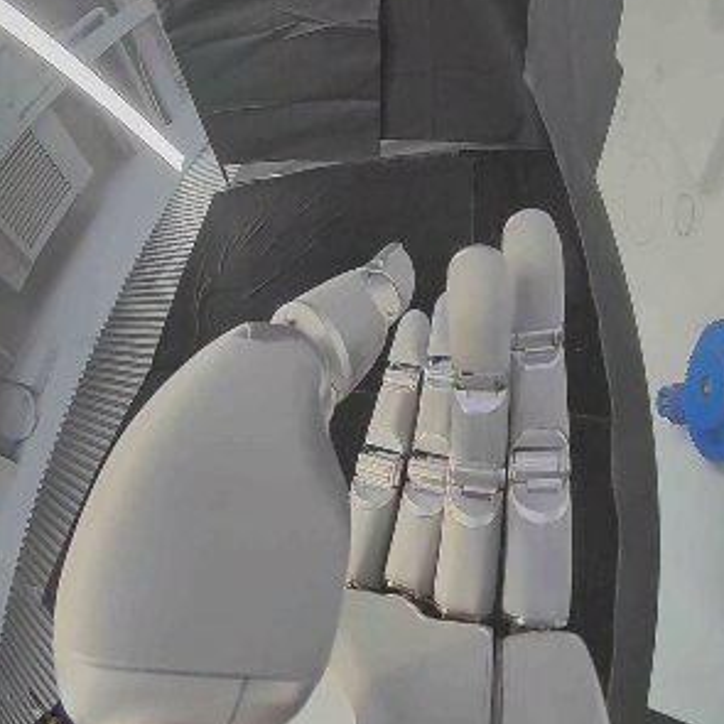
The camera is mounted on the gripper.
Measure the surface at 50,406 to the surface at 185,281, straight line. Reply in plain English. Straight-line distance, the surface at 50,406 to the surface at 185,281: 29.9 inches.
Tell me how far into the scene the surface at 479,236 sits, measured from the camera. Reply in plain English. The z-distance from the camera to the surface at 479,236 is 35.1 inches.
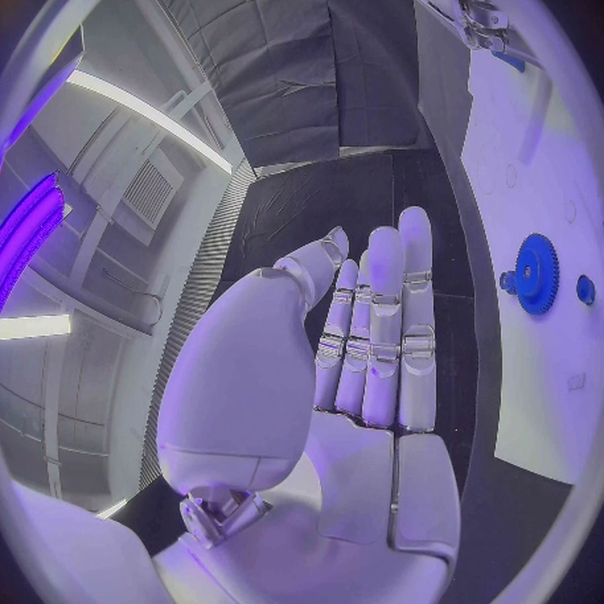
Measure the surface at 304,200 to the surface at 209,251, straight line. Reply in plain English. Straight-line distance, the surface at 304,200 to the surface at 209,251: 30.8 inches.
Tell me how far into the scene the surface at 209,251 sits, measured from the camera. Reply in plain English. The z-distance from the camera to the surface at 209,251 is 49.4 inches.
